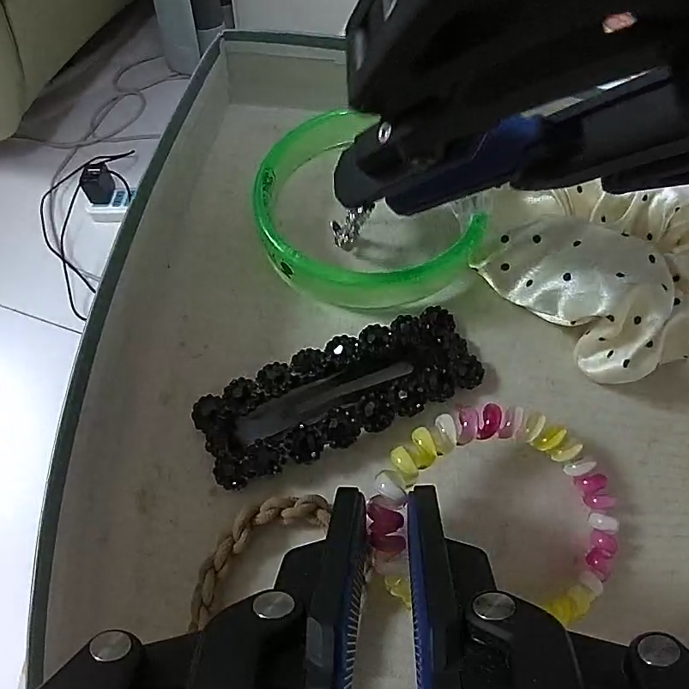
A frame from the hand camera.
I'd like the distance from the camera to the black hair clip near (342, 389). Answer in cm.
14.2 centimetres
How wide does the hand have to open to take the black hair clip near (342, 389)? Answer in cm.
2.6 centimetres
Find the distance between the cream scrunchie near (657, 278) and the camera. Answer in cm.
13.6 centimetres
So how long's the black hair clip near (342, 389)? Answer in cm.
7.9 centimetres
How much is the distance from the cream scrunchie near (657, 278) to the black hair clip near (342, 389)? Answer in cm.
9.5 centimetres
